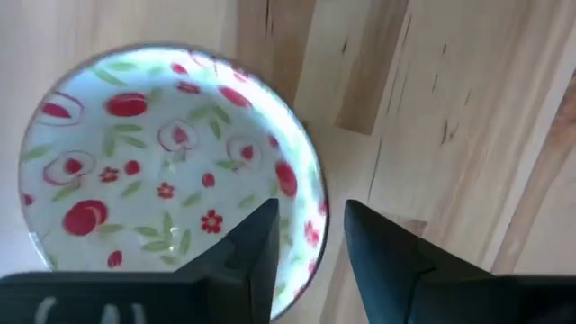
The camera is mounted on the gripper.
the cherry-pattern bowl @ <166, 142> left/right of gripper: left
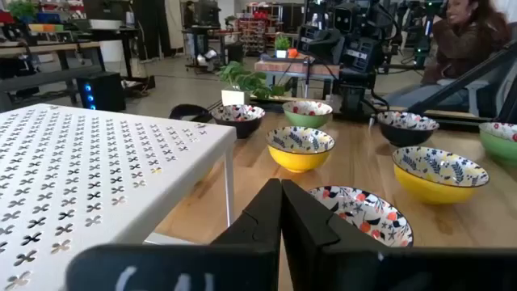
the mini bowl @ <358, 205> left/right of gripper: right
